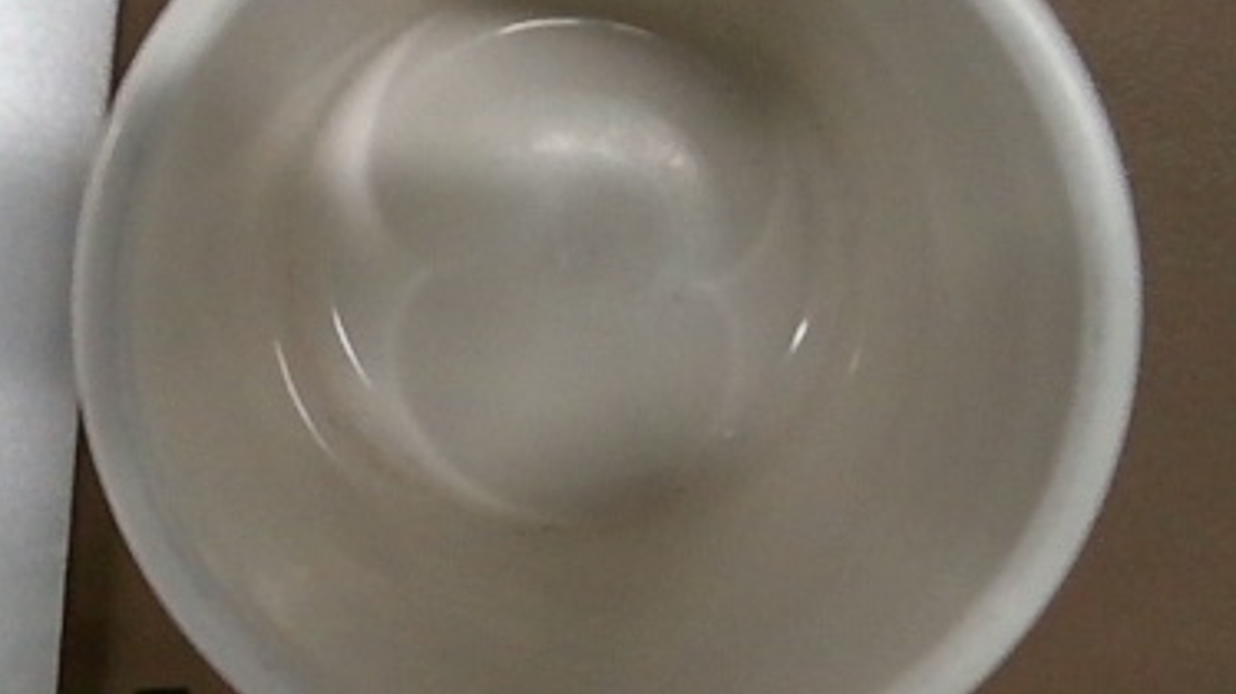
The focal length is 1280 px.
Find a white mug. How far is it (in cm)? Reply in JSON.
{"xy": [609, 259], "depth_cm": 19.7}
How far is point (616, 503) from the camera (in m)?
0.201
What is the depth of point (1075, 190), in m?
0.111
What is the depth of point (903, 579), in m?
0.134
